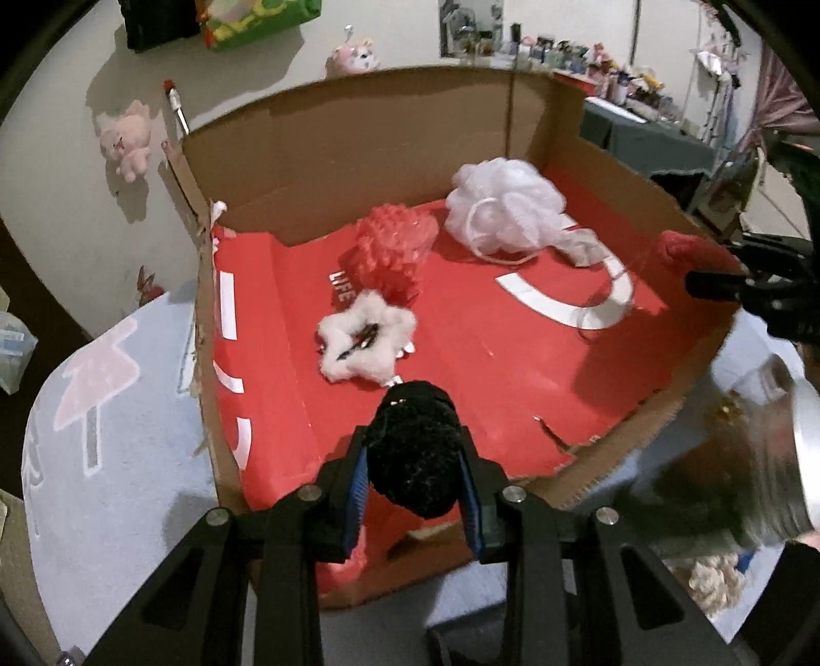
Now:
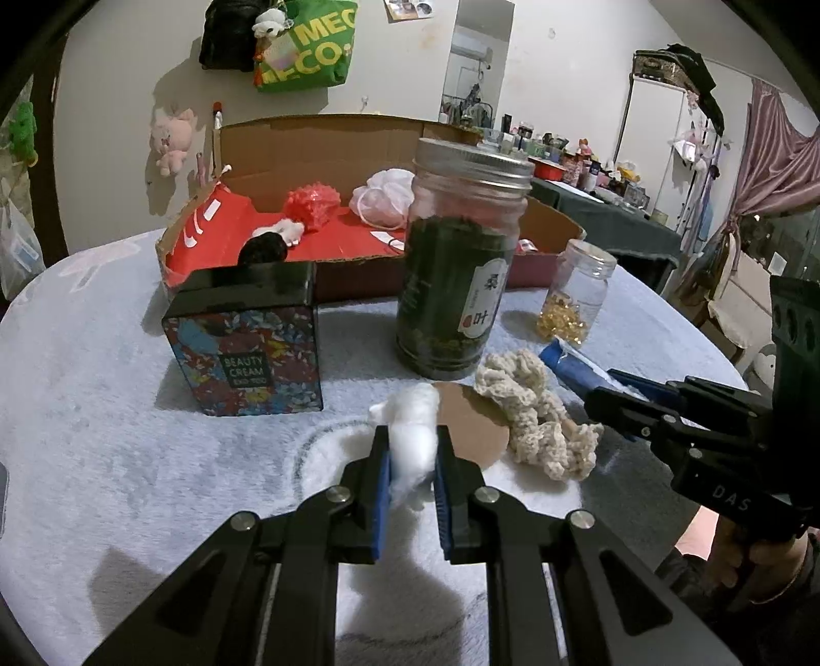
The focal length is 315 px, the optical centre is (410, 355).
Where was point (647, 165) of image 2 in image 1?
[669, 73]
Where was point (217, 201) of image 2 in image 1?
[226, 274]
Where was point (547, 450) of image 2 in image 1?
[715, 604]
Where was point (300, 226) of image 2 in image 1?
[407, 316]
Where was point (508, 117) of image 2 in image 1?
[517, 25]
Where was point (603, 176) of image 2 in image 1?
[630, 85]
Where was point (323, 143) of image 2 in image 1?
[368, 120]
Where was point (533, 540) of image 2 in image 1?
on the gripper
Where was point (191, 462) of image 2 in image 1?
out of view
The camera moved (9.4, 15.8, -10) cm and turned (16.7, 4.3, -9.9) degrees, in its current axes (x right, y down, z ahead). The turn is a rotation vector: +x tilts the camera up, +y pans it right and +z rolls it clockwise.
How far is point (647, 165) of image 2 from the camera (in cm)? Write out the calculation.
In image 1: (669, 73)
Lens distortion: too large to triangulate
Depth by eye ≈ 123.5 cm
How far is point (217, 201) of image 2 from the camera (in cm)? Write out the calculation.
In image 1: (226, 274)
Lens distortion: too large to triangulate
Depth by eye ≈ 28.6 cm
